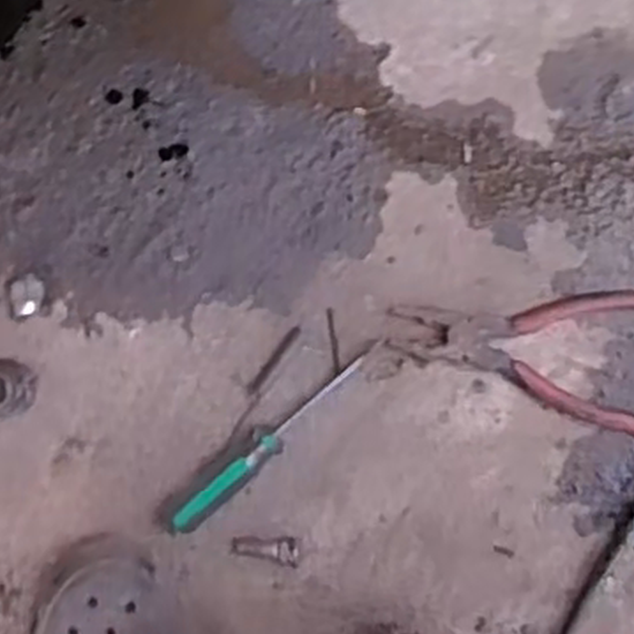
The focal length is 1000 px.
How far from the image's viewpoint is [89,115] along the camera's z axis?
2.238ft

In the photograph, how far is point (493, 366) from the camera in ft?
2.120

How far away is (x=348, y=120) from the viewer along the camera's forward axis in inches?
25.96

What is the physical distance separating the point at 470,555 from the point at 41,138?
0.402 metres

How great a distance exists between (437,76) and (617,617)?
14.18 inches

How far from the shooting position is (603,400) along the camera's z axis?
63.6 centimetres

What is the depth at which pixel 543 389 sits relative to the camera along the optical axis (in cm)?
64.1

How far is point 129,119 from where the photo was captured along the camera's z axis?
67.8cm

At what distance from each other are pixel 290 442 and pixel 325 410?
1.23 inches

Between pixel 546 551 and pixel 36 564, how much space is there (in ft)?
1.107

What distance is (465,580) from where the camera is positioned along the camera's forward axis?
2.117 ft

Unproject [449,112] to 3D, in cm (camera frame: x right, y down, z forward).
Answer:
(8.5, -13.3, 65.4)

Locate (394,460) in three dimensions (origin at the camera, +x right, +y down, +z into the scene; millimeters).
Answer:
(50, 93, 652)

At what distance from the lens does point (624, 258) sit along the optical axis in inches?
25.28

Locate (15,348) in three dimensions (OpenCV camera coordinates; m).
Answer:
(-0.208, 0.022, 0.676)

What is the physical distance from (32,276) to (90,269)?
0.133ft

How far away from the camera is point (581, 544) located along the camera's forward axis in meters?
0.633

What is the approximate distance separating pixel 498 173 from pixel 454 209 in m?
0.036
